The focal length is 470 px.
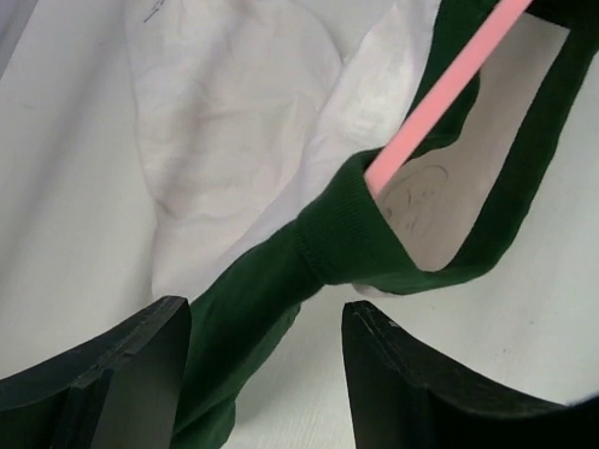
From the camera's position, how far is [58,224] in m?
0.467

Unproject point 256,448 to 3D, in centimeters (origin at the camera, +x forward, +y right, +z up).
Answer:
(41.8, -4.0, -20.6)

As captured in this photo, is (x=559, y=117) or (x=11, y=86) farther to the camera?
(x=11, y=86)

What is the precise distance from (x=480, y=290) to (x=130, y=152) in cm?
36.9

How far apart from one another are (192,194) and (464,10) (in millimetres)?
344

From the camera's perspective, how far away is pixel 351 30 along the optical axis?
1.630 ft

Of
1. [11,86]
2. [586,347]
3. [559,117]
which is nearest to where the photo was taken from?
[559,117]

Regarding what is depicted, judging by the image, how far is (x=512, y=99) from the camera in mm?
189

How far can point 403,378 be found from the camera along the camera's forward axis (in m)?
0.083

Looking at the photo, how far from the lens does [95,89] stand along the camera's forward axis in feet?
1.628

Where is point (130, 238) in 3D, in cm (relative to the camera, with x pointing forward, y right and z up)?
(46.2, -16.8, -1.5)

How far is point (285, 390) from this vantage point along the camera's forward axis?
42.8cm

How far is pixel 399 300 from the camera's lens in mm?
439

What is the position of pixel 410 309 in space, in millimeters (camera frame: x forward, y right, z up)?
(438, 103, -80)

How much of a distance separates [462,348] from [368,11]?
0.349 meters

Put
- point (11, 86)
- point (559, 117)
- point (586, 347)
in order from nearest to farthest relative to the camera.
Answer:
point (559, 117), point (586, 347), point (11, 86)

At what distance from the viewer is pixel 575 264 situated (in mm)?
440

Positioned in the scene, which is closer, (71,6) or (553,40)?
(553,40)

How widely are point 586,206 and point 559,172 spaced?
0.040 metres

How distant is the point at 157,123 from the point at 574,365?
459mm

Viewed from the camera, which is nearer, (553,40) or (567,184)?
(553,40)

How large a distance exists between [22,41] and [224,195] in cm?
29.0

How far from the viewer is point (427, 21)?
0.612 ft
